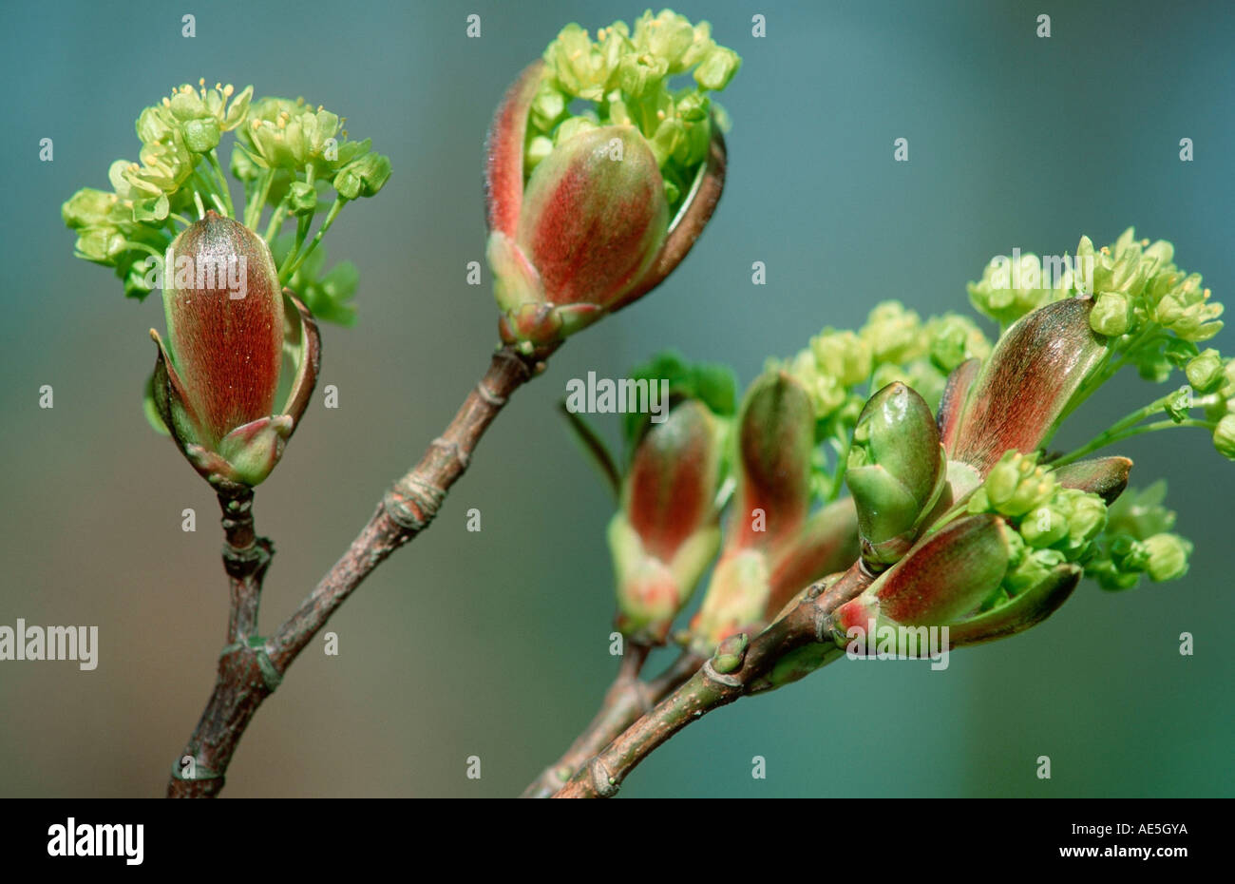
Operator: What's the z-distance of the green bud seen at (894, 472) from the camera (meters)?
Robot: 0.133
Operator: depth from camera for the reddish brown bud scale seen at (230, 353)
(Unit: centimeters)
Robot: 14.0
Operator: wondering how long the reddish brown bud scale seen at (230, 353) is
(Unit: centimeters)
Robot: 2.2
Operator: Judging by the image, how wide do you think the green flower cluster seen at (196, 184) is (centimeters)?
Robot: 2.8
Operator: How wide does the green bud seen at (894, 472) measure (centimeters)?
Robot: 0.8
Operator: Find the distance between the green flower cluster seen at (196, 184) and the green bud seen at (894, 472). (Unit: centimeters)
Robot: 6.4
